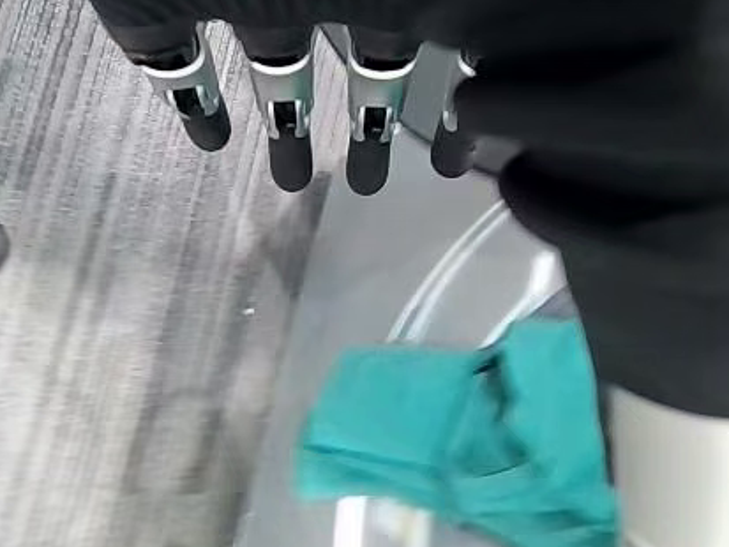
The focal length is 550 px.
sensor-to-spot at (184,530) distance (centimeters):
53.2
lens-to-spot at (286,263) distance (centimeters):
58.6
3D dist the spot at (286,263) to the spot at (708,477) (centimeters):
52.9
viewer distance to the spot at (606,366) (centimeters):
7.7
